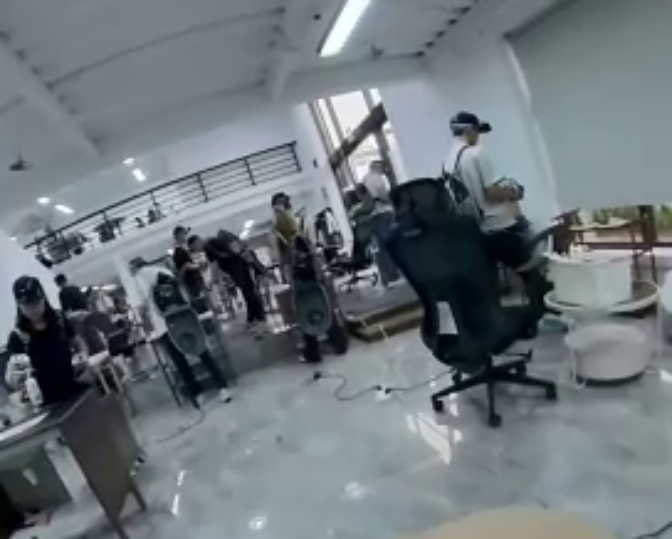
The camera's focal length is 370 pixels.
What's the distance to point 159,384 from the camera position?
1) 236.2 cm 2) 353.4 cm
2
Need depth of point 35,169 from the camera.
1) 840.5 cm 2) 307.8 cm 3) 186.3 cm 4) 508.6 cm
2
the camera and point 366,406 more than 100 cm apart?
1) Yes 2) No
1
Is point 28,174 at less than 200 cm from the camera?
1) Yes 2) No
2
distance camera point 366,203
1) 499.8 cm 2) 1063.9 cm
1
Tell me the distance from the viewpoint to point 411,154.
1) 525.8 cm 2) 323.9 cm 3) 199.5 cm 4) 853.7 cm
1
